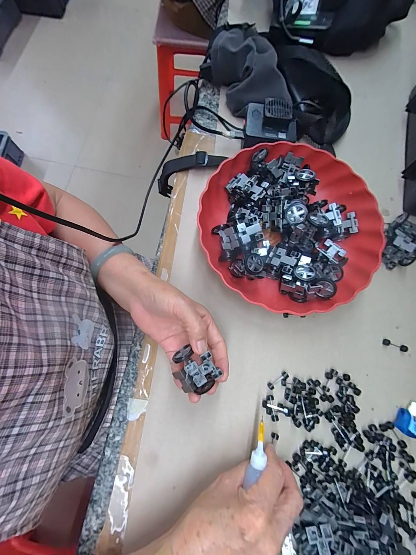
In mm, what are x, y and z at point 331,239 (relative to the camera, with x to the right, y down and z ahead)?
(179, -55, 333)

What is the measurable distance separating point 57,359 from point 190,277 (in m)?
0.185

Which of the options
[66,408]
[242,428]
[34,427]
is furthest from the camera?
[242,428]

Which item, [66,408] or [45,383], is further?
[66,408]

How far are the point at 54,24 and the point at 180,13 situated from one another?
1.270 m

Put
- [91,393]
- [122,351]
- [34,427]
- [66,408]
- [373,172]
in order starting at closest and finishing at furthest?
[34,427], [66,408], [91,393], [122,351], [373,172]

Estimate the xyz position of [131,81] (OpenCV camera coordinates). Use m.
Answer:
(-0.461, -1.179, 1.379)

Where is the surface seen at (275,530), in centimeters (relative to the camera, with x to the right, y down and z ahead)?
(6.0, 22.4, 20.3)

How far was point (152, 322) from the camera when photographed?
27.6cm

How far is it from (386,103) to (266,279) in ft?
1.471

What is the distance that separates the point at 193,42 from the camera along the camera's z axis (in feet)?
2.758

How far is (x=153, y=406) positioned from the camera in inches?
11.57

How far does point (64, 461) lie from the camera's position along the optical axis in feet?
0.725

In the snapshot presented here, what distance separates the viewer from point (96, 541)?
26.1cm

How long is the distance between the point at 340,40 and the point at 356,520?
721 millimetres

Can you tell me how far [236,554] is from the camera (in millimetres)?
198

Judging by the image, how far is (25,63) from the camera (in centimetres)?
135.5

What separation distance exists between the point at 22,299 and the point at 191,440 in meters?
0.245

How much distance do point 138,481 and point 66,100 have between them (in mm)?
1985

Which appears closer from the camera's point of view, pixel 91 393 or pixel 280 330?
pixel 91 393

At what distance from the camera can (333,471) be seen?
276 mm

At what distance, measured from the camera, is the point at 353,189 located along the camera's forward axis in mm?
336

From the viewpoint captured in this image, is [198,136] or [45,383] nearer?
[45,383]
